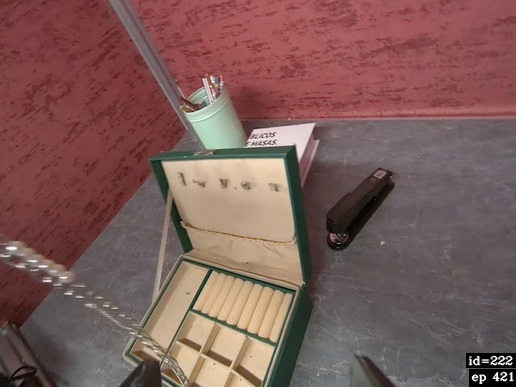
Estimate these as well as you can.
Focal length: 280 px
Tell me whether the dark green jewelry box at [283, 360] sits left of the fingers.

no

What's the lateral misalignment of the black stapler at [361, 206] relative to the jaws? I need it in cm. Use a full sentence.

I need to move sideways to line up with the black stapler at [361, 206], and the move is 17.1 cm right.

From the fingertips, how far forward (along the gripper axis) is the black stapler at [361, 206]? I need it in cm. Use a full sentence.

To be level with the black stapler at [361, 206], the gripper must still advance 33.4 cm.

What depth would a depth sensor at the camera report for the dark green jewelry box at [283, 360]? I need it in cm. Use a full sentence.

The dark green jewelry box at [283, 360] appears at a camera distance of 33.7 cm.

